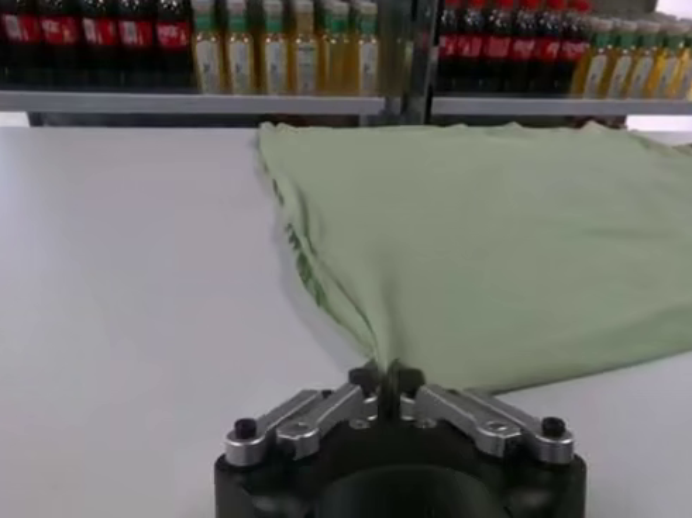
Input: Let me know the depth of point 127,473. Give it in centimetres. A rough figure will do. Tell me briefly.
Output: The depth of point 127,473 is 19 centimetres.
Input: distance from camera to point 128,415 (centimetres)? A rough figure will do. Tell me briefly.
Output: Along the camera's viewing axis, point 128,415 is 21 centimetres out.
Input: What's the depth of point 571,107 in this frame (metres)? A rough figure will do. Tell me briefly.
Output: The depth of point 571,107 is 1.22 metres.
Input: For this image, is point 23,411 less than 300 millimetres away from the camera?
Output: yes
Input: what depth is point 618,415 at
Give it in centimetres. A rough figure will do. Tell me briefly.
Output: Looking through the camera, point 618,415 is about 22 centimetres away.
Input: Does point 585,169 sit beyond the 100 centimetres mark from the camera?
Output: no
